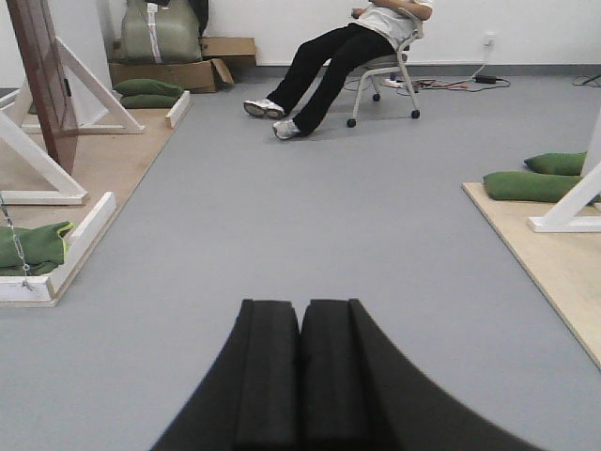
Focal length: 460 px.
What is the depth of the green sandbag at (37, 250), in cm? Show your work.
Actual size ≈ 15.6 cm
Edge pixels: (37, 227), (37, 274)
Size in the image = 274 − 227 = 47 px
Distance = focal length × actual size ÷ size in the image = 460 × 15.6 ÷ 47 = 152.7 cm
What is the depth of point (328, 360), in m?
0.11
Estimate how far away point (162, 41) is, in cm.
358.4
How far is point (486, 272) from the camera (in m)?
1.64
